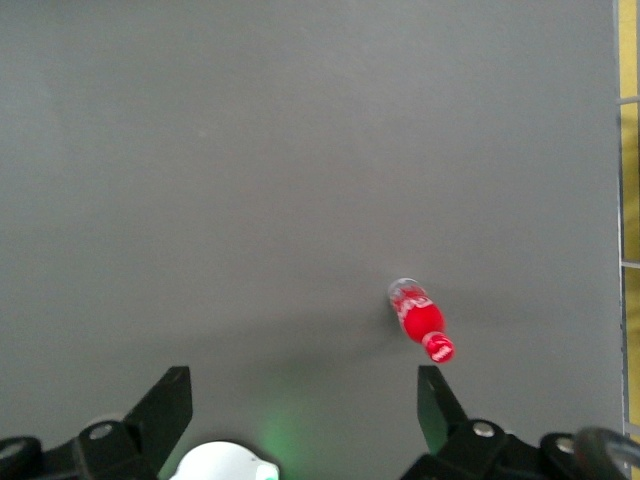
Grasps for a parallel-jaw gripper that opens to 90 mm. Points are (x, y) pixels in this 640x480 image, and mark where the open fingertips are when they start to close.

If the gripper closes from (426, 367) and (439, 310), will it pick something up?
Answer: Yes

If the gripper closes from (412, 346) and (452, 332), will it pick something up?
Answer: Yes

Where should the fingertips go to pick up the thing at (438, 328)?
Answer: [[402, 338], [461, 331]]

